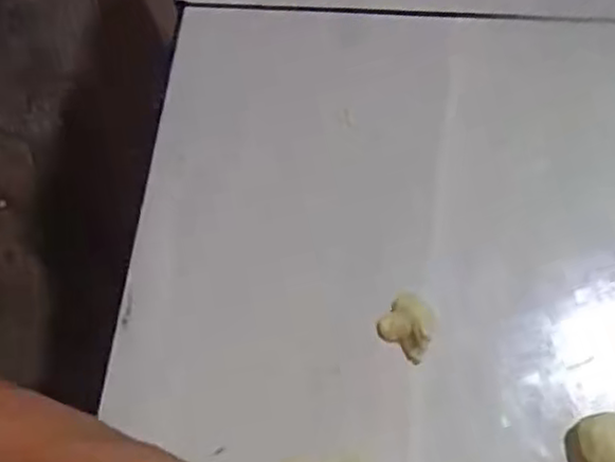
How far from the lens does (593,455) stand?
37.3 cm

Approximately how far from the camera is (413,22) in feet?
1.743

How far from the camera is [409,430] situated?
0.420m

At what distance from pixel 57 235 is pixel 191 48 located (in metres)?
0.171

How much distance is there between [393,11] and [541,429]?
324 mm

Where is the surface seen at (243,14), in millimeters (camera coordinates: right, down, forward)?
(-49, -169, 543)

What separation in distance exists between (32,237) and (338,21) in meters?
0.271

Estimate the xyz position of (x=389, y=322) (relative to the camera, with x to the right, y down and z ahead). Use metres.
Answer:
(0.050, 0.056, 0.431)

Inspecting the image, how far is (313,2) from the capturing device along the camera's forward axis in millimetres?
543

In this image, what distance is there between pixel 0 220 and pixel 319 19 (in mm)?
270

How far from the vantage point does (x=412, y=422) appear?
42.2 centimetres

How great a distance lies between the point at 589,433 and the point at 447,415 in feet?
0.266

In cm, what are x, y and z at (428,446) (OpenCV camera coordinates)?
(7.1, 12.5, 41.5)

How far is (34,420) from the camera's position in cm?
30.8

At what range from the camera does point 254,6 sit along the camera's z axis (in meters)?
0.546

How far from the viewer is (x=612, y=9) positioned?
0.553 metres

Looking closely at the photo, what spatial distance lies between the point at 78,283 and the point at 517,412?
1.014 ft

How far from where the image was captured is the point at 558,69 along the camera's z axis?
19.03 inches
